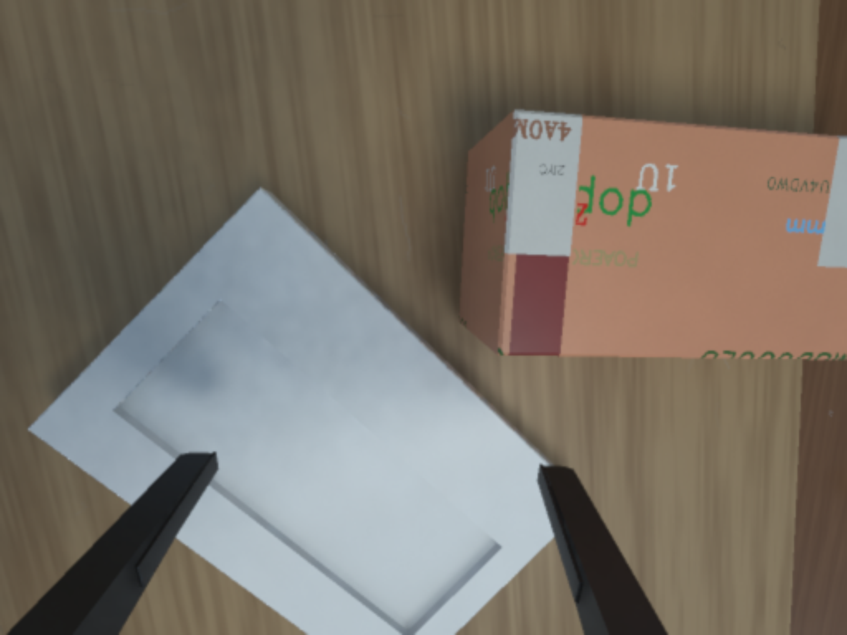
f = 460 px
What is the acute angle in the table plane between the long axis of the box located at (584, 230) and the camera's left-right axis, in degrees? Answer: 2°
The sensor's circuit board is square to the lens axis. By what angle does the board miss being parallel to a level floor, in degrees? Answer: 11°
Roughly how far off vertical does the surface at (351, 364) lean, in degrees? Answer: 90°
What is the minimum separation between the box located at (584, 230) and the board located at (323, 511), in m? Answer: 0.012 meters
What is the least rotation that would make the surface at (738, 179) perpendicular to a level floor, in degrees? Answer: 90°
